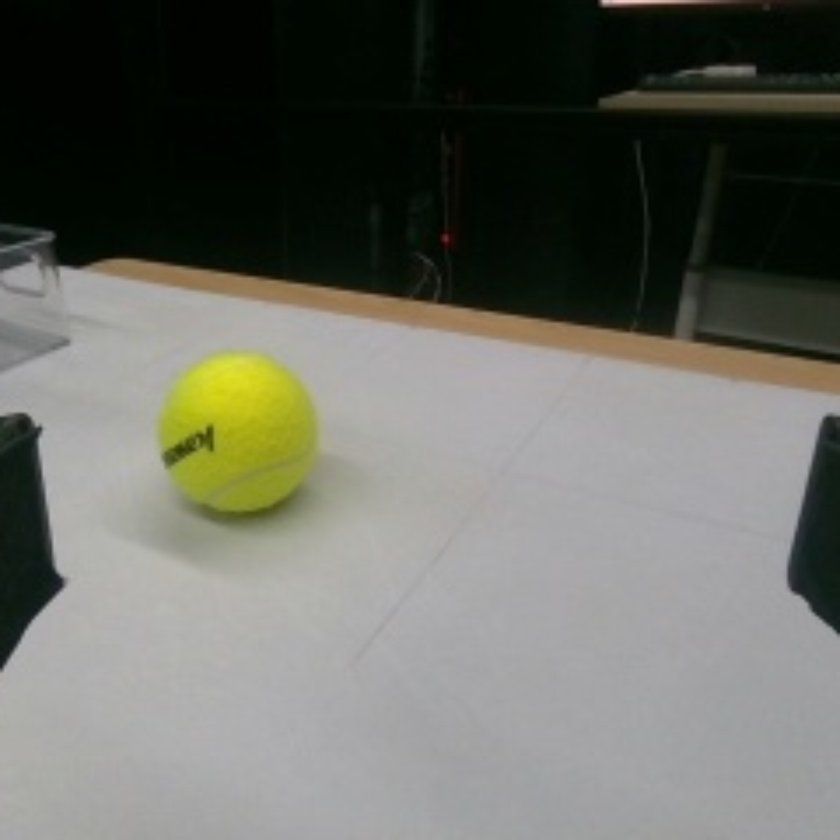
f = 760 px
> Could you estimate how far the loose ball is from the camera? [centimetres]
28.8
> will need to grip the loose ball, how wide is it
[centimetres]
6.2
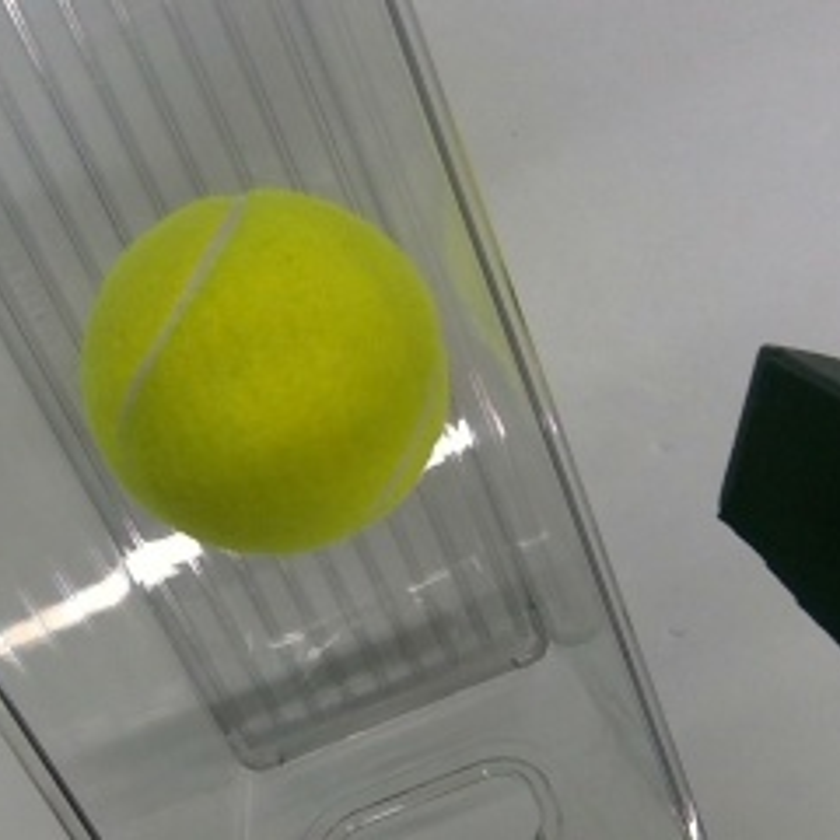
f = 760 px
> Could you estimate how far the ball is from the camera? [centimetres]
11.4
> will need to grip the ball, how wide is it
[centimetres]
6.2
